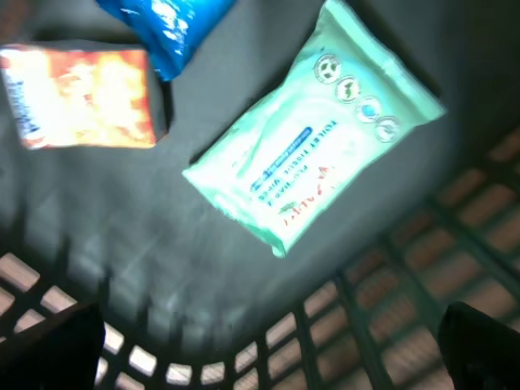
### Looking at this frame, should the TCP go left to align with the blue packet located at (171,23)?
yes

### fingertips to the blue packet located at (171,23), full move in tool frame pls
5.0 cm left, 7.3 cm up and 13.2 cm forward

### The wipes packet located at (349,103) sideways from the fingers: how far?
4.6 cm right

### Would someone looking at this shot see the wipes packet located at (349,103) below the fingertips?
no

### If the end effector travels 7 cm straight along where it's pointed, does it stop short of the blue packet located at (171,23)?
yes

